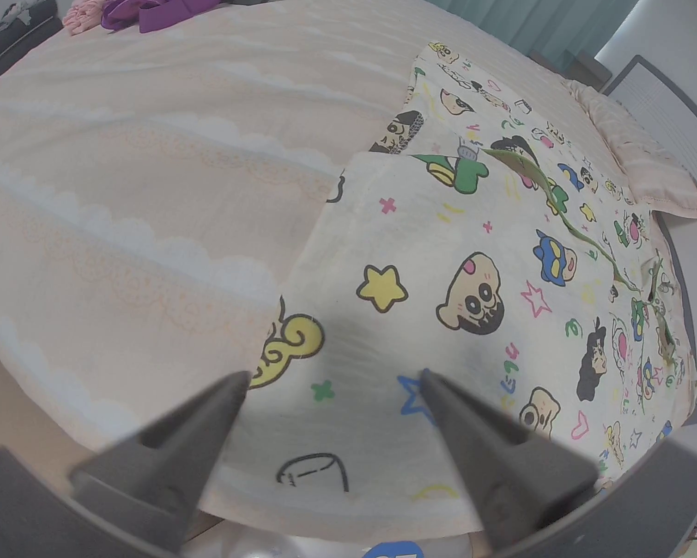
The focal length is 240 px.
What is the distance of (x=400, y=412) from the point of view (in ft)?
0.298

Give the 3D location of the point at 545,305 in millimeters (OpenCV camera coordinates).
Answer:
(119, 18, 121)

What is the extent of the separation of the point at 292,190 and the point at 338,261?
0.147ft

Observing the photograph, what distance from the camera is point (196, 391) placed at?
0.075 metres

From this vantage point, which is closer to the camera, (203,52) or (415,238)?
(415,238)

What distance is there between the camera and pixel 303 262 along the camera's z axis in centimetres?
9.7

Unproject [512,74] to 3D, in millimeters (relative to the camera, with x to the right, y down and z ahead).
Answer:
(377, -441, 353)

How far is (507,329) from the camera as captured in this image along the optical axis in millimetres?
111

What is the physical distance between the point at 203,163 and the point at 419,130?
0.444ft

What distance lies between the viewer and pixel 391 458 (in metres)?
0.087

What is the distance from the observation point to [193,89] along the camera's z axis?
0.389ft

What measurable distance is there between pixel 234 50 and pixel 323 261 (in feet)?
0.753

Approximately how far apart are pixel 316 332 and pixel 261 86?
17.3 cm

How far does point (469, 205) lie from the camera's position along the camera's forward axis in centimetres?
12.3

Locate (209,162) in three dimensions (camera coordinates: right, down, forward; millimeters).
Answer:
(-73, -61, 104)

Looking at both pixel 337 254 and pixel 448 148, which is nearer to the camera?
pixel 337 254

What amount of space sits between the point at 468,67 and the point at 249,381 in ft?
1.377

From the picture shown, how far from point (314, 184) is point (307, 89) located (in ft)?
0.314

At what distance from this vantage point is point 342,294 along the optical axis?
0.096 meters

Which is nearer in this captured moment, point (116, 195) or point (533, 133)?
point (116, 195)

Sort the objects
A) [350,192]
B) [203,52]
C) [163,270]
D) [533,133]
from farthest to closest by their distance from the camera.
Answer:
[533,133]
[203,52]
[350,192]
[163,270]

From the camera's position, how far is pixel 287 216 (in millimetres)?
105

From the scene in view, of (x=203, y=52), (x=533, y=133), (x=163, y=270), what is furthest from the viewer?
(x=533, y=133)
